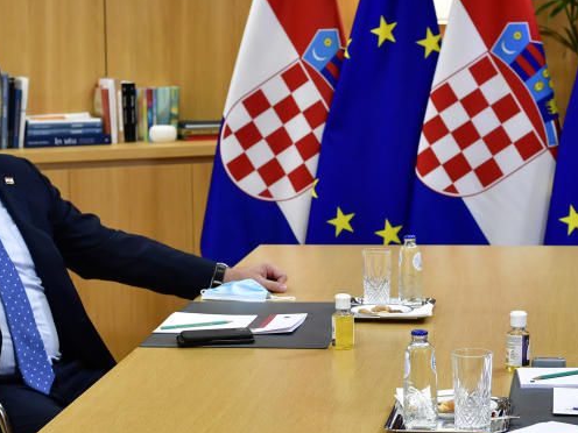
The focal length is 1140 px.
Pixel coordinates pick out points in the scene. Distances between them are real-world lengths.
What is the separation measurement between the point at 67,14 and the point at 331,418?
3.62 metres

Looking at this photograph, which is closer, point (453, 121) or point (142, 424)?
point (142, 424)

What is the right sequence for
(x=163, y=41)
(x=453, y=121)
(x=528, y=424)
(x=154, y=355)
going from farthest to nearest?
(x=163, y=41) → (x=453, y=121) → (x=154, y=355) → (x=528, y=424)

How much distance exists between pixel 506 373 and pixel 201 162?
3074mm

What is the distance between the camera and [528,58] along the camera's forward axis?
444cm

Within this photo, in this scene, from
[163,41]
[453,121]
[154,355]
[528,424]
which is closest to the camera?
[528,424]

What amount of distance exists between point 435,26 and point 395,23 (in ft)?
0.53

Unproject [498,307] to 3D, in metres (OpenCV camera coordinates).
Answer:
(0.49, 0.22, 2.67)

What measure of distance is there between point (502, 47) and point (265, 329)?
7.63 feet

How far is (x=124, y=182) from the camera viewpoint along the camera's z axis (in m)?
4.93

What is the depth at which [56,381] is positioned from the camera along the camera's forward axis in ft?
9.17

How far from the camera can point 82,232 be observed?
3.14 meters

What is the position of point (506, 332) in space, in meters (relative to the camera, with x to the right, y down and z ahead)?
(0.47, 0.25, 2.43)

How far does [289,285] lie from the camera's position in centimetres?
302

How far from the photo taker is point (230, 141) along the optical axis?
464 centimetres

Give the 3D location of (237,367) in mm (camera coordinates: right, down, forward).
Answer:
(-101, 296, 2265)

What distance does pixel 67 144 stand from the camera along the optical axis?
4.94 m

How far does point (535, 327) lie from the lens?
2.48 meters

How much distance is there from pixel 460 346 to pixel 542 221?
2237 mm

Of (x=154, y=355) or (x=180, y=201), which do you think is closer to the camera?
(x=154, y=355)

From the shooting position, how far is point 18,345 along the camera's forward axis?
2720 mm

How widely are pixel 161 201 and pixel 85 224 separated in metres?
1.86
